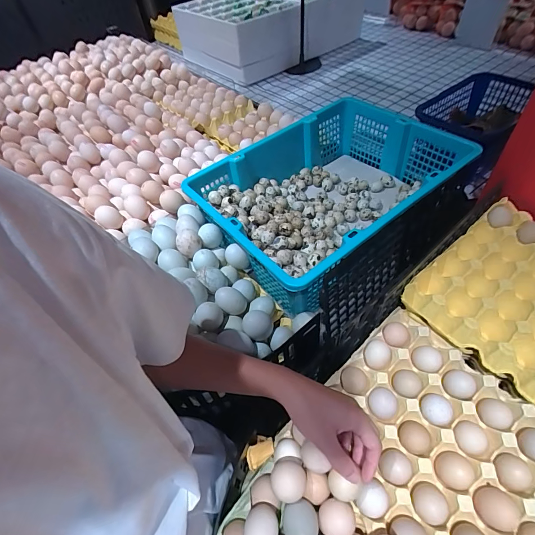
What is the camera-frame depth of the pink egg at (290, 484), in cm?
35.9
